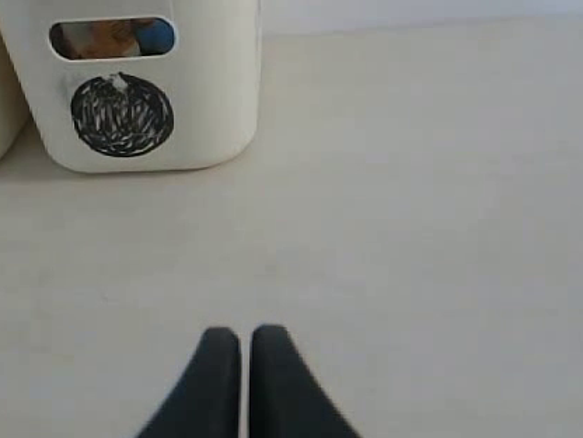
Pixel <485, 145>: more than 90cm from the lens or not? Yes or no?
No
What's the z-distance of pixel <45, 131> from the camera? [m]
Looks like 0.461m.
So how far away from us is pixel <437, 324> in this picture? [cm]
It's 36.3cm away.
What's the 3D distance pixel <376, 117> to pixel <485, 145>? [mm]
approx 85mm
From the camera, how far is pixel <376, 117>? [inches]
Its depth is about 21.0in.
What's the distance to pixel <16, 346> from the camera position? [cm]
Around 36.0cm.
